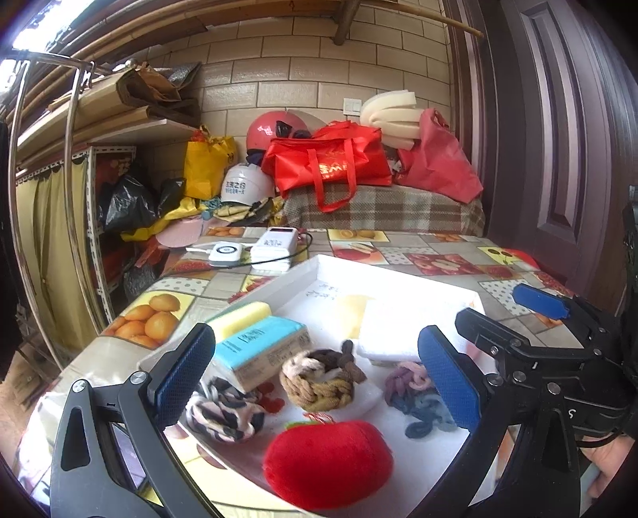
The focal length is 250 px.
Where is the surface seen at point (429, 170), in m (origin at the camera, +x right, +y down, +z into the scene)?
(0.384, -0.307, 0.725)

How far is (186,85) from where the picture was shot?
2.514 feet

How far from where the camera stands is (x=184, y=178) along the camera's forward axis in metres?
0.80

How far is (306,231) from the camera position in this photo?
2.132 ft

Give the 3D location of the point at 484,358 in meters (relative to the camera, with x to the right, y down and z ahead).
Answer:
(0.167, 0.095, 0.187)

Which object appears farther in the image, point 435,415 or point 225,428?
point 435,415

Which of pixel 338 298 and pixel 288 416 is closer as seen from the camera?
pixel 288 416

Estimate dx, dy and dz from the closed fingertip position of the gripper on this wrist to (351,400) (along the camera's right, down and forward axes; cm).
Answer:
(2.5, 6.1, 1.8)

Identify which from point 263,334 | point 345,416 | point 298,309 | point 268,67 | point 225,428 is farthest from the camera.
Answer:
point 268,67

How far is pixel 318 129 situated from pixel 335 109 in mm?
277

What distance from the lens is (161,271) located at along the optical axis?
83.8 centimetres

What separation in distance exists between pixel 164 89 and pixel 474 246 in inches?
46.95

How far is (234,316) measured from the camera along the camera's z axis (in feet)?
0.68

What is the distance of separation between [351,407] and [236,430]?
0.08m

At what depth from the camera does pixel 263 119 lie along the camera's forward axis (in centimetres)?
78.7

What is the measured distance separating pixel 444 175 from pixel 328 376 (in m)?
0.79

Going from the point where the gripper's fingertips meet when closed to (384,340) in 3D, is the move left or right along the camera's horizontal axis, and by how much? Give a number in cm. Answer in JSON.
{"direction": "right", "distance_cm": 5.7}

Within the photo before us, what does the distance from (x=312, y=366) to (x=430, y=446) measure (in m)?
0.11

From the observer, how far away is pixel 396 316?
201 millimetres

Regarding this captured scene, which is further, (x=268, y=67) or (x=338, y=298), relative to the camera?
(x=268, y=67)

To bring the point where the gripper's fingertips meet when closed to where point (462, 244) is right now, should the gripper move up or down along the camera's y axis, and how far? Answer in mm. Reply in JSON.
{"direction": "up", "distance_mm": 83}

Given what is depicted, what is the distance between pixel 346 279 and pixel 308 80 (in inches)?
39.37

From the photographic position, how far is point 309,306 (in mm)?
316

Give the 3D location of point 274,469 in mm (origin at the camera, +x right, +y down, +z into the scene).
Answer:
(-18, 90, 77)

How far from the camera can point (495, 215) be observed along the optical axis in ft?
2.48

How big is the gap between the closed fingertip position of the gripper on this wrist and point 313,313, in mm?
173

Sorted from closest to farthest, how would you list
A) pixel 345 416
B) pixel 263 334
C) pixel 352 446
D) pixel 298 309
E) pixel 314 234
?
pixel 352 446
pixel 345 416
pixel 263 334
pixel 298 309
pixel 314 234
